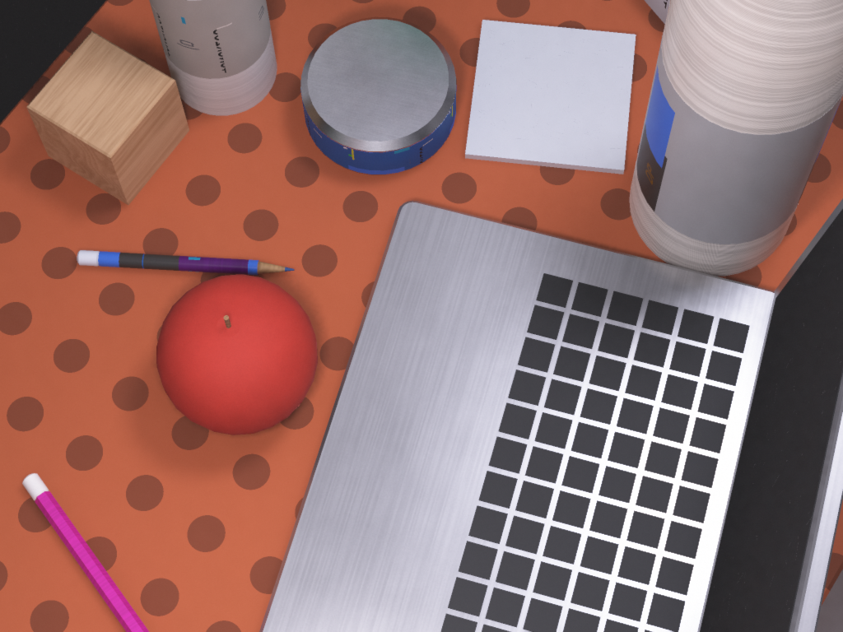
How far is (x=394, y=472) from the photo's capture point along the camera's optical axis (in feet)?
2.846

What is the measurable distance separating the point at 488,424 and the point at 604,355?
0.072 meters

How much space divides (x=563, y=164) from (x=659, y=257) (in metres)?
0.075

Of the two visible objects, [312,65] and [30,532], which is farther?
[312,65]

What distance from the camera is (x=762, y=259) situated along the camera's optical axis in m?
0.920

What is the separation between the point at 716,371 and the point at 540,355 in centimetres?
9.1

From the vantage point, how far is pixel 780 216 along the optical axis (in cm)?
87.4

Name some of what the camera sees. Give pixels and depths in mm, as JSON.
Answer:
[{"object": "can", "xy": [379, 95], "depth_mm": 927}, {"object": "pen", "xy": [177, 262], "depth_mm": 920}]

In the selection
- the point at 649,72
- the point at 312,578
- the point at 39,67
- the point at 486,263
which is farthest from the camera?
the point at 39,67

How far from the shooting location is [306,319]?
0.859 m

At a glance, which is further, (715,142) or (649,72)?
(649,72)

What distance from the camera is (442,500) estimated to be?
0.861 m

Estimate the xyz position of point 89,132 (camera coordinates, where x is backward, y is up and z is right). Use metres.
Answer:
(-0.897, 0.096, -0.174)

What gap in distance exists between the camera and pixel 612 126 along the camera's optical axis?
0.952 meters

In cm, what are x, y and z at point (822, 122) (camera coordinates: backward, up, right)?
(-78.9, 8.9, 18.4)

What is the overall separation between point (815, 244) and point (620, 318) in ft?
0.376

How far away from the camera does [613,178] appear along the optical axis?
94.5 centimetres

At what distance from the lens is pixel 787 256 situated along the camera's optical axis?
0.925 meters
